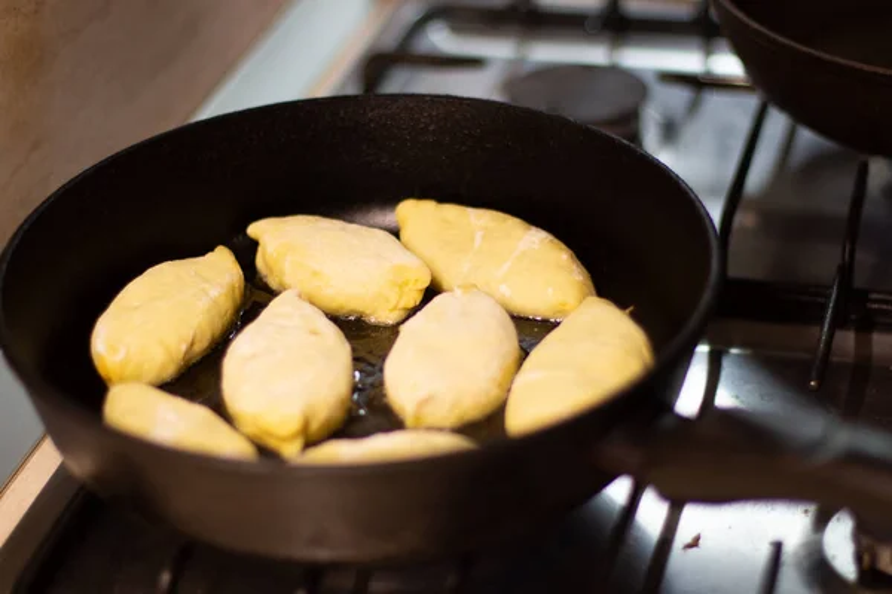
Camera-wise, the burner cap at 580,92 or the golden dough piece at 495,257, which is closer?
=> The golden dough piece.
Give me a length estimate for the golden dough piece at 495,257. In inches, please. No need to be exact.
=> Around 4 inches.
